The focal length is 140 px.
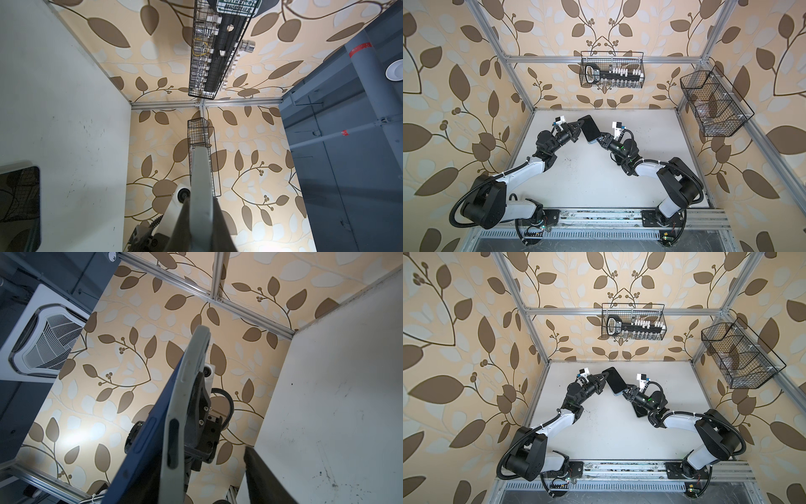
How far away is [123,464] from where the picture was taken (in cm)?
6.5

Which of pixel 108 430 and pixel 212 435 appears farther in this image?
pixel 108 430

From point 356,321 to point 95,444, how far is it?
99.5cm

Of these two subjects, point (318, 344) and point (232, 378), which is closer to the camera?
point (318, 344)

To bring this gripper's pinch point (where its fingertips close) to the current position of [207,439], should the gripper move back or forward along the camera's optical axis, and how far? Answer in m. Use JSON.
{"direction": "forward", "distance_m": 0.098}

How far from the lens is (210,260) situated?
525 millimetres

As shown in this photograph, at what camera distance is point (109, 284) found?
0.69m

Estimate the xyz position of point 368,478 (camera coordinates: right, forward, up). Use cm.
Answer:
(25.1, 21.6, -14.8)

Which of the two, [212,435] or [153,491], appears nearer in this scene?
[153,491]

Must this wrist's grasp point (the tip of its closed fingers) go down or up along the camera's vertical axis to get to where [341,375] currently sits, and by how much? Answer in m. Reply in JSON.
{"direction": "up", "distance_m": 0.052}

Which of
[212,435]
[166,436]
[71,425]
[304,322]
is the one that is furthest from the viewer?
[71,425]

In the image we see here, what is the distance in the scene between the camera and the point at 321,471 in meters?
0.29

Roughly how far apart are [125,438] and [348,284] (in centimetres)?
94.2

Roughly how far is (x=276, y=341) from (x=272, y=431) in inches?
16.33

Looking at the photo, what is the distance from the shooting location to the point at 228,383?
0.68m

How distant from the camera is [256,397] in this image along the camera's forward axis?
0.67 meters

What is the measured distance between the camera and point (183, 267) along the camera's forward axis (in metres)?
0.62

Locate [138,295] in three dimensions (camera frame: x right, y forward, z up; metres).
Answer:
(-0.327, 0.692, 0.364)

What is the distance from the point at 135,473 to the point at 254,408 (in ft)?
2.20

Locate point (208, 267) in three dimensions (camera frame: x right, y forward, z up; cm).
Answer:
(1.5, 55.7, 39.8)

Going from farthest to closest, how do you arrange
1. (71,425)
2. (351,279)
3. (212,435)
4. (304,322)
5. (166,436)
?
(71,425) > (304,322) > (351,279) > (212,435) > (166,436)

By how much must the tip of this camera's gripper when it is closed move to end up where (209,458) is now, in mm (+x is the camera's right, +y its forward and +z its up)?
(7, 91, -51)

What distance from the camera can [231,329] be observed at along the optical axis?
700 mm

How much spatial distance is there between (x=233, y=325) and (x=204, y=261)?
27.7 cm

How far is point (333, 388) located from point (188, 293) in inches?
26.68

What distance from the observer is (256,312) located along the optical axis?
670mm

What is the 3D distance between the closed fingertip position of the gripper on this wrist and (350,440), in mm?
319
